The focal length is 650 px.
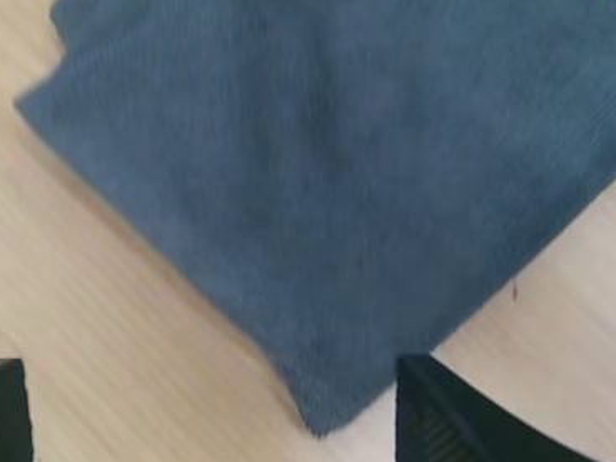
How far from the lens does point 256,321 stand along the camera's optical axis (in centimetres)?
21.5

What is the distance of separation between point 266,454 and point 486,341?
88mm

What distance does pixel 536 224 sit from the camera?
0.757 ft

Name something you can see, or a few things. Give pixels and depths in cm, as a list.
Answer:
- towel [369,110]: 23.5 cm

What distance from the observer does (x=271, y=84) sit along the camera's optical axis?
0.23 m

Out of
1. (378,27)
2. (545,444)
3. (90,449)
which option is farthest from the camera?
(378,27)

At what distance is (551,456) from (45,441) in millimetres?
183

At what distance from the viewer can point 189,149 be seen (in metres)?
0.22

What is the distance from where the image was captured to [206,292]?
0.22 meters

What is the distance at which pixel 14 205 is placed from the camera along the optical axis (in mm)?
233

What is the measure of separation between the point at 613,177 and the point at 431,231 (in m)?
0.07

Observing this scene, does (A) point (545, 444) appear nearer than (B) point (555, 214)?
Yes

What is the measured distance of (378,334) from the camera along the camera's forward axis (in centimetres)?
21.6

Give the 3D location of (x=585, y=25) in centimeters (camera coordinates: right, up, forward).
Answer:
(10.7, 8.0, 25.4)

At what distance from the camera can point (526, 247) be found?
8.99 inches

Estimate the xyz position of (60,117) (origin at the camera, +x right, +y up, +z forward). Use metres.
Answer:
(-0.086, 0.040, 0.222)

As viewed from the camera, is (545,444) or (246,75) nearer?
(545,444)

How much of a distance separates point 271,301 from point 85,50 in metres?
0.11
